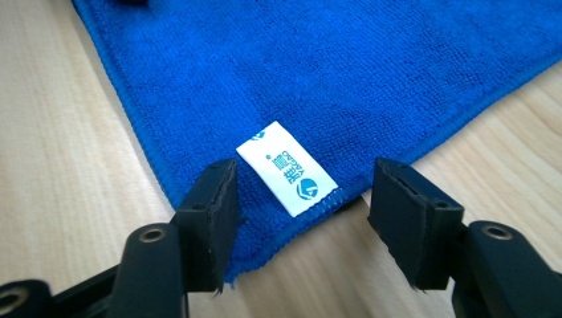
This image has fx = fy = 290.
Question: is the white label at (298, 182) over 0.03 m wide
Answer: no

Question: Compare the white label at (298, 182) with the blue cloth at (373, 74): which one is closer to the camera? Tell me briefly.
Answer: That would be the white label.

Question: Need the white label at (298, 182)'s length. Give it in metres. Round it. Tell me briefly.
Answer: Estimated 0.03 m.

